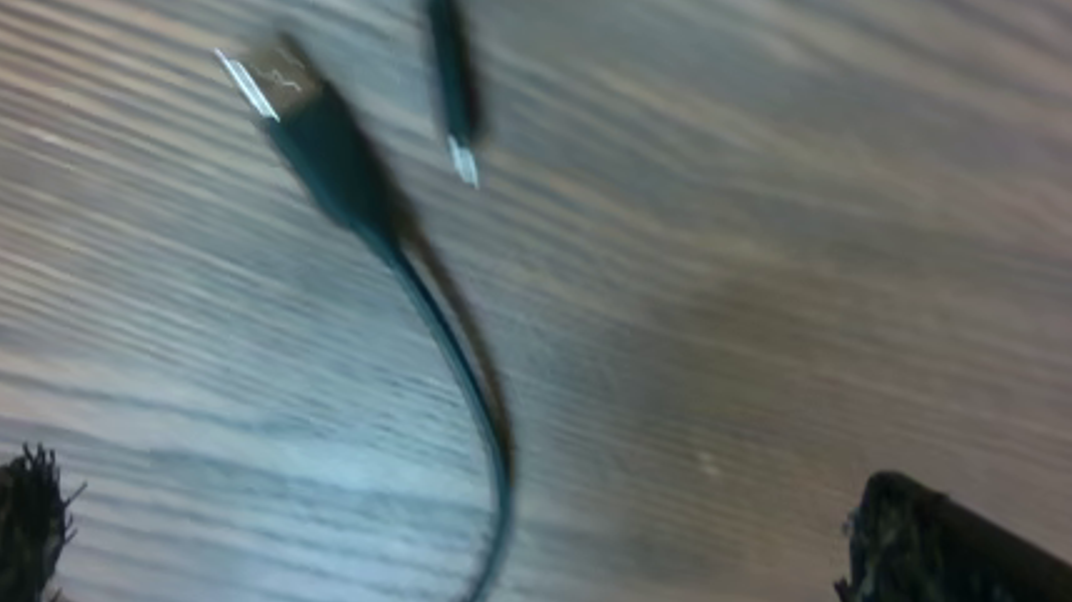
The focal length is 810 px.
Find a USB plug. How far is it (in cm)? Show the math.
Position in the image: (311, 128)
Edge pixels: (256, 49), (398, 248)
Span in pixels = √((398 - 256)² + (248 - 49)²) = 244 px
True span ≈ 4.9 cm
Depth = focal length · true span / span in pixels = 810 · 4.9 / 244 = 16.3 cm
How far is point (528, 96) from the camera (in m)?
0.16
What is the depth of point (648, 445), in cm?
17.8
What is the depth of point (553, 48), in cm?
15.5
